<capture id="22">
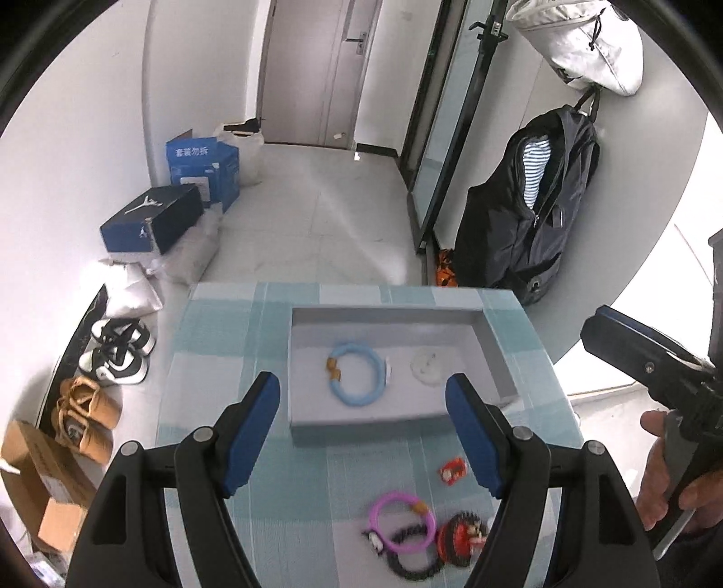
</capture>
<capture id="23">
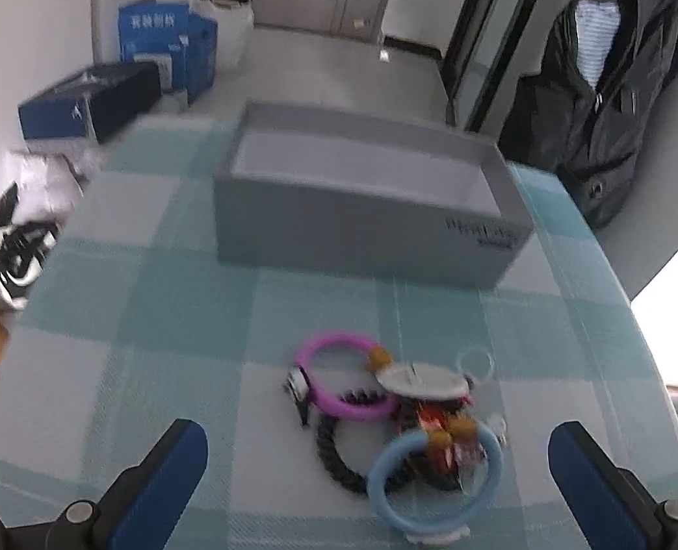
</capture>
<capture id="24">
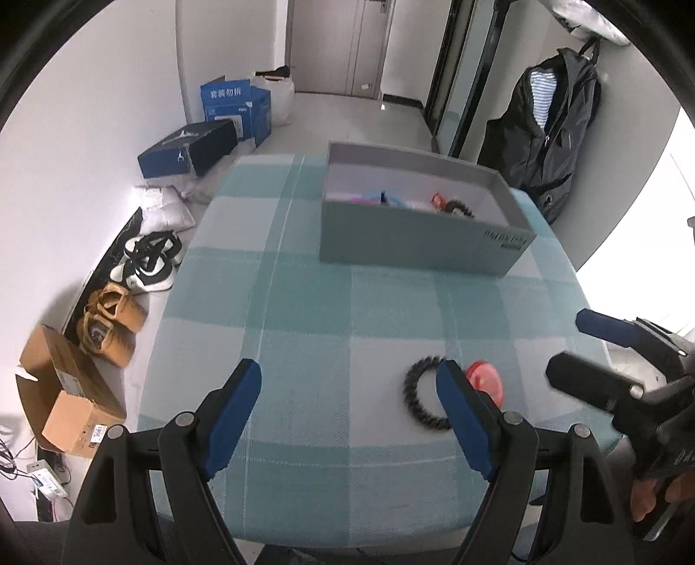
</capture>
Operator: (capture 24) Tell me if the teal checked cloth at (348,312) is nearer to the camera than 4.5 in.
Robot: no
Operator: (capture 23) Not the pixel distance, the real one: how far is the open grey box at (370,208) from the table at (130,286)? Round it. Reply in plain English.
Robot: Around 6 in.
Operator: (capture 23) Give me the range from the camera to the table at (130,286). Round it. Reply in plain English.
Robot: Depth: 8 in.
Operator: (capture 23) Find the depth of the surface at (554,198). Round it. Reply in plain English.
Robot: Roughly 14 in.
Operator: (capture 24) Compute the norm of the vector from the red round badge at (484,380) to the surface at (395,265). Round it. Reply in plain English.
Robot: ~5 in
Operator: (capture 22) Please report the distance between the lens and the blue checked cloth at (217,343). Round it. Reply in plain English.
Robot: Roughly 10 in.
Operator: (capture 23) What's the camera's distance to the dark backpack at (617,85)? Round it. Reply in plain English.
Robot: The dark backpack at (617,85) sits about 15 in away.
